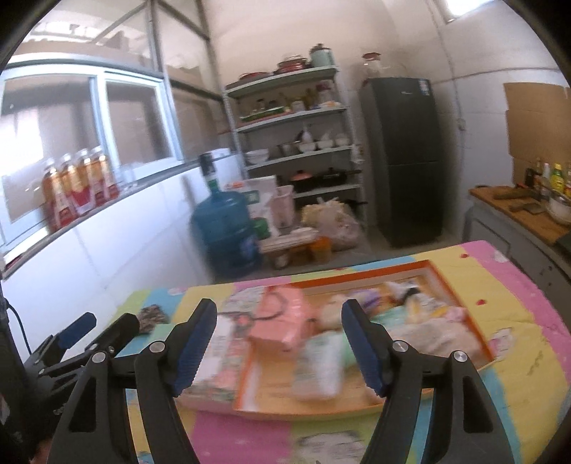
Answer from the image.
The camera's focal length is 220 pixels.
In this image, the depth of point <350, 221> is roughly 102.6 centimeters.
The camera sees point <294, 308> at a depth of 28.4 centimeters.
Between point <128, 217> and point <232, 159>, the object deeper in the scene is point <232, 159>.
